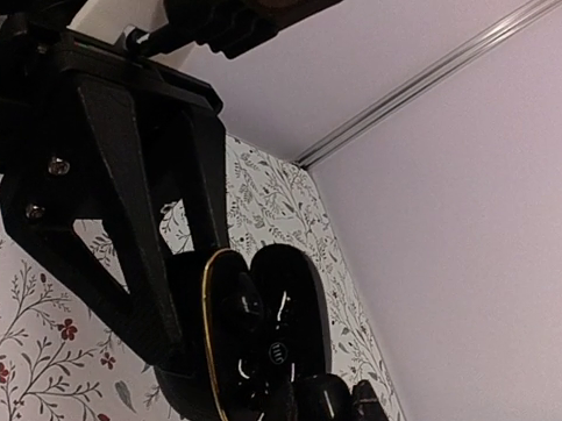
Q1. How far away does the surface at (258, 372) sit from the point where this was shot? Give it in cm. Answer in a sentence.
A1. The surface at (258, 372) sits 10.7 cm from the camera.

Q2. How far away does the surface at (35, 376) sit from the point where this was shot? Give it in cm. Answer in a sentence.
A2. The surface at (35, 376) sits 26.0 cm from the camera.

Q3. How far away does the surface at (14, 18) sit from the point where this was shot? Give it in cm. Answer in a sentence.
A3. The surface at (14, 18) sits 9.0 cm from the camera.

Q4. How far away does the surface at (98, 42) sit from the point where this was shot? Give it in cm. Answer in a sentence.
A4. The surface at (98, 42) sits 11.6 cm from the camera.

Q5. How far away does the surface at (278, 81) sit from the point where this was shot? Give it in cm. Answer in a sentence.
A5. The surface at (278, 81) sits 70.3 cm from the camera.

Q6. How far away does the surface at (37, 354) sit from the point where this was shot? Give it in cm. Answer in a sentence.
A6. The surface at (37, 354) sits 27.1 cm from the camera.

